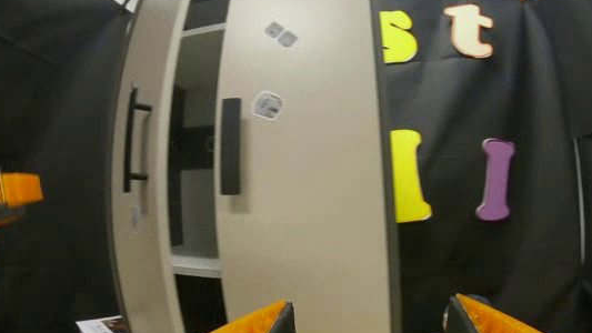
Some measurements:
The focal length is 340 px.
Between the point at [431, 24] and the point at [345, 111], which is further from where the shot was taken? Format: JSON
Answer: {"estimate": "point at [431, 24]"}
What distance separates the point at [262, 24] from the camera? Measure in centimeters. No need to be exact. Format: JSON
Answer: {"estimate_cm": 50}
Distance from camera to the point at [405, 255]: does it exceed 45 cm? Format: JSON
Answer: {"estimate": true}
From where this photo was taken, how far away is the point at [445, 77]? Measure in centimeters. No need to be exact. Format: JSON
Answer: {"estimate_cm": 101}
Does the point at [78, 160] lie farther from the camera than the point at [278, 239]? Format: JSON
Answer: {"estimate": true}
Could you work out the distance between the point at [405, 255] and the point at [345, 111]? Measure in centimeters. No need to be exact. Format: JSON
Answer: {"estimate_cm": 70}
